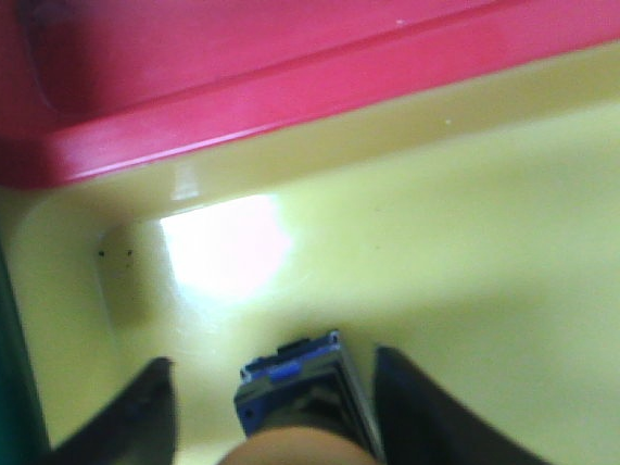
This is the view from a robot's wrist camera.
How much do I need to move up or down, in my own frame, to center the gripper on the yellow tray at pixel (440, 223)?
Answer:
The yellow tray at pixel (440, 223) is 0.8 in up.
left/right distance from the fingertips to the yellow tray at pixel (440, 223)
Answer:
2.0 in to the right to line up with the yellow tray at pixel (440, 223).
Is the yellow tray at pixel (440, 223) beyond where the jaws end up after a 0.9 in advance along their pointing direction? (yes/no)
Answer:
yes
